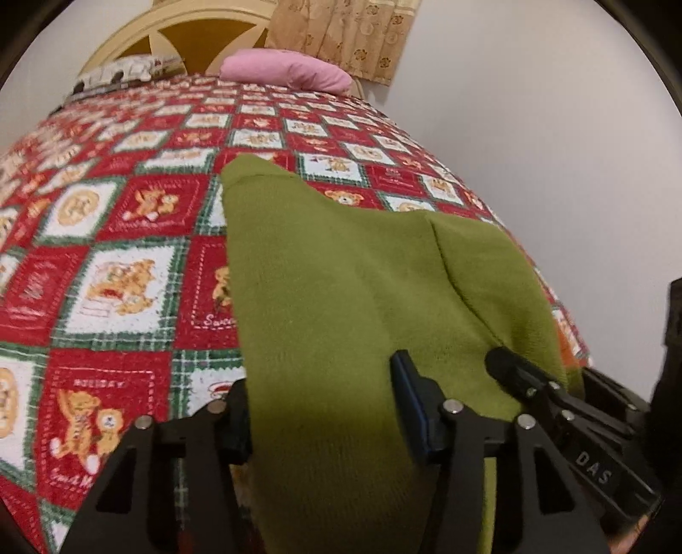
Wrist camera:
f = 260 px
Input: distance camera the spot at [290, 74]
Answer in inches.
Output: approximately 27.8 inches
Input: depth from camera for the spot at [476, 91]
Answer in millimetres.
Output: approximately 971 millimetres
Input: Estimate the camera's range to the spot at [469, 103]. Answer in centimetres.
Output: approximately 105.6 centimetres
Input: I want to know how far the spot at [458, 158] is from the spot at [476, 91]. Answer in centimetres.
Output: approximately 45.0 centimetres
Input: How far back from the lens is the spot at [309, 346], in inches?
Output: approximately 4.0 inches
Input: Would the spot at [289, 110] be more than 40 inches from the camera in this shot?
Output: no
